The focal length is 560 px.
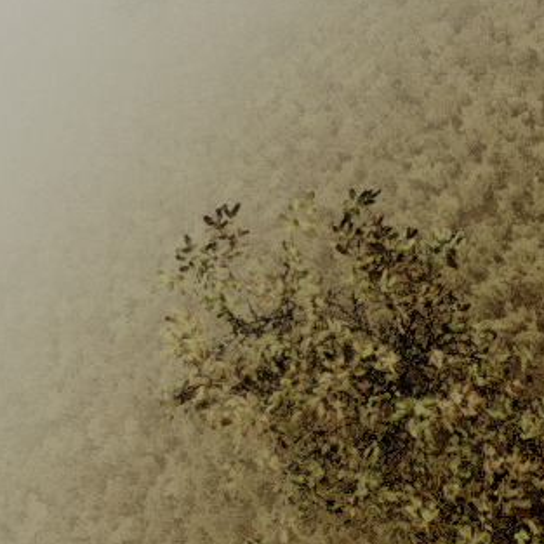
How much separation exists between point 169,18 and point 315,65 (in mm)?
13765

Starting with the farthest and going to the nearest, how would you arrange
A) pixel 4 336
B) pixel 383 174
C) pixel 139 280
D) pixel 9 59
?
pixel 9 59, pixel 4 336, pixel 139 280, pixel 383 174

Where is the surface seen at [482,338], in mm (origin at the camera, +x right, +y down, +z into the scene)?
(1956, 590, 5063)

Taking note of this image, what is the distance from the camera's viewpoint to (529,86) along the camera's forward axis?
9198mm

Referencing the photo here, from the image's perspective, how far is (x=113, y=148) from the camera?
804 inches

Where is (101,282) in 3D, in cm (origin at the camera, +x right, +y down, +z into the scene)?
(-445, 17, 1546)

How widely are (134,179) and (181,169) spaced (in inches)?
98.0

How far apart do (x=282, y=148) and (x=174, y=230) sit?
333cm

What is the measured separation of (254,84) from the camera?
53.7 feet

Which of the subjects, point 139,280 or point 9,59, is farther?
point 9,59

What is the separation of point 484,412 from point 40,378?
12.4m

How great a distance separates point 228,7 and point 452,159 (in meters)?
15.5

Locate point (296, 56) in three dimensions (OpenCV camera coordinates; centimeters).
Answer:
(73, -632, 1560)

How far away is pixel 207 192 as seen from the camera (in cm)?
1439

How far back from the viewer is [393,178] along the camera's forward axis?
1037cm

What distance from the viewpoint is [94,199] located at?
1775 cm

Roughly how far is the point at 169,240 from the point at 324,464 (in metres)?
9.71

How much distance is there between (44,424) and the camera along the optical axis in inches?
515

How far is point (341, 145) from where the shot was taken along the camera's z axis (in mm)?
11699

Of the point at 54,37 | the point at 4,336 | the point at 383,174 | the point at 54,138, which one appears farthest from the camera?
the point at 54,37

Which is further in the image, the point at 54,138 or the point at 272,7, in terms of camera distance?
the point at 54,138

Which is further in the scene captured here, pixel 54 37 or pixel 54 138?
pixel 54 37

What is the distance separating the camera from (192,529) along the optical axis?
30.0 feet
